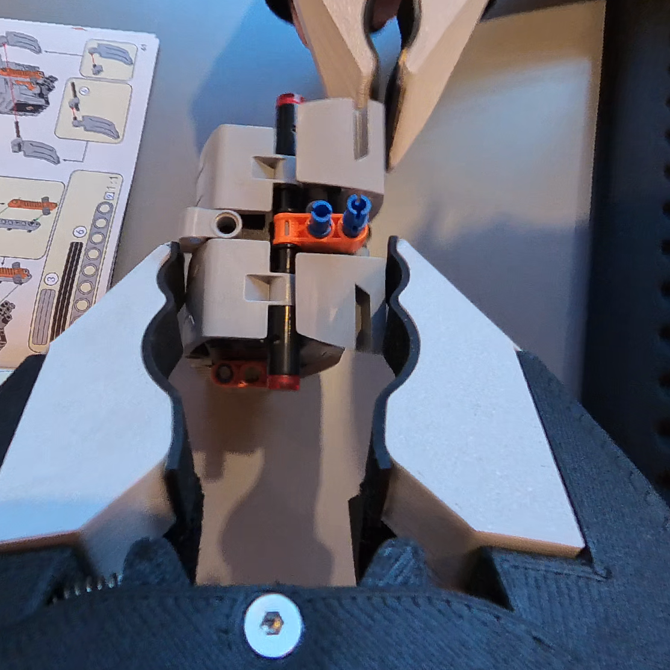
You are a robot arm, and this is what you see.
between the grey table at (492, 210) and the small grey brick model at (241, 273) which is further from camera The grey table.
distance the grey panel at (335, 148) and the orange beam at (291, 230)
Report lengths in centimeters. ~2.3 cm.
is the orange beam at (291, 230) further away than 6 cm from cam Yes.
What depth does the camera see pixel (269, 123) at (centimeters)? ~24.9 cm.
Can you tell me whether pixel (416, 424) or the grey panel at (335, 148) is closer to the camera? Pixel (416, 424).
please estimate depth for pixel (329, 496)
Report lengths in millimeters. ~217 mm.
